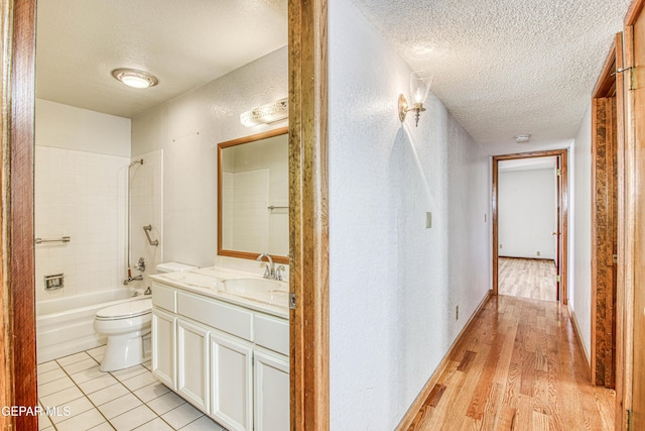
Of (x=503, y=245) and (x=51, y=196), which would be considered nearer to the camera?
(x=51, y=196)

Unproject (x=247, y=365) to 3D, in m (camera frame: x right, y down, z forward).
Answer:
(-0.37, 0.75, 1.52)

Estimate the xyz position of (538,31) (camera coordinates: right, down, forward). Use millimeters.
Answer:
(1065, -904, 1507)

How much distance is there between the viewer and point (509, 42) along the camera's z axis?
1.61 metres

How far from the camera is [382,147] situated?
1.53m

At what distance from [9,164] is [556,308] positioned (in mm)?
5071

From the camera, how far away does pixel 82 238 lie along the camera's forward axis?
3.28 metres

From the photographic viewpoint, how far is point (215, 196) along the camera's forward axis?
2.54 meters

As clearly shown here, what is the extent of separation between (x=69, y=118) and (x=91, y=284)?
1.76 m

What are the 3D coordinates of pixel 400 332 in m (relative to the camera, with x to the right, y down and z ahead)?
(0.44, 0.66, 1.73)

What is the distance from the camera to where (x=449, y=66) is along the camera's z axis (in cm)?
187

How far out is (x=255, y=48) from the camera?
2.08 meters

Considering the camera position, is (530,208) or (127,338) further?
(530,208)

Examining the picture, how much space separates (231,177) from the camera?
243cm

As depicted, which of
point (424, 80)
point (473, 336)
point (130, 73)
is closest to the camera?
point (424, 80)

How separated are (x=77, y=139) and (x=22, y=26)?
3.47 metres

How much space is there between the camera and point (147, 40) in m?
2.01

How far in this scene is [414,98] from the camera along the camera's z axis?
1.84 meters

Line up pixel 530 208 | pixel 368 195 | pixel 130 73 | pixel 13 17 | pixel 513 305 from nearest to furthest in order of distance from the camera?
pixel 13 17
pixel 368 195
pixel 130 73
pixel 513 305
pixel 530 208

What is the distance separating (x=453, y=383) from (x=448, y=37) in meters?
2.26

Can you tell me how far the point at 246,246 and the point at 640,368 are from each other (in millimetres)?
2165

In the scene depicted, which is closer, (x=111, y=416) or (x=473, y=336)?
(x=111, y=416)

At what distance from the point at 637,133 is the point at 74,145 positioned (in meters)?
4.39
